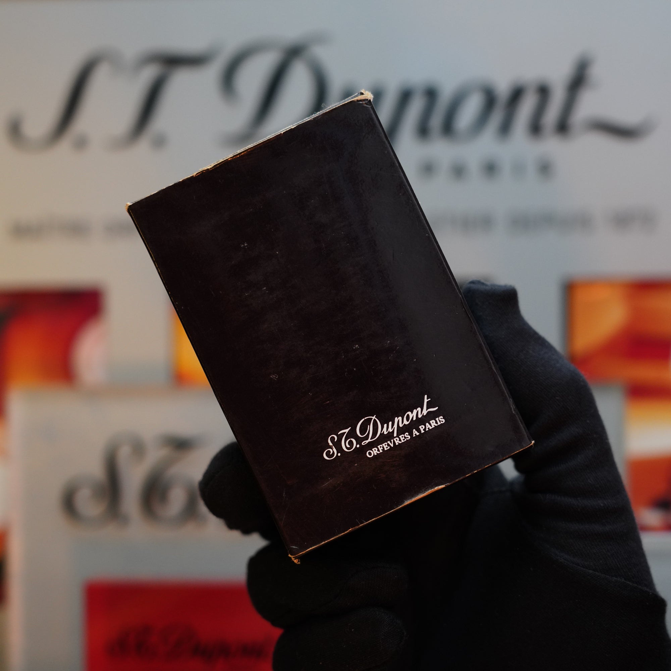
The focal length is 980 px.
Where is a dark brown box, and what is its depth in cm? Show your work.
Location: (328, 323)
Edge pixels: (248, 149), (409, 501)
Size in the image = √((409 - 248)² + (501 - 149)²) = 387 px
Actual size ≈ 10.8 cm
Depth = focal length · actual size / size in the image = 980 · 10.8 / 387 = 27.3 cm
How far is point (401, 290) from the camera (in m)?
0.274
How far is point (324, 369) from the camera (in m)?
0.273
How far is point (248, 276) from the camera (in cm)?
27.2
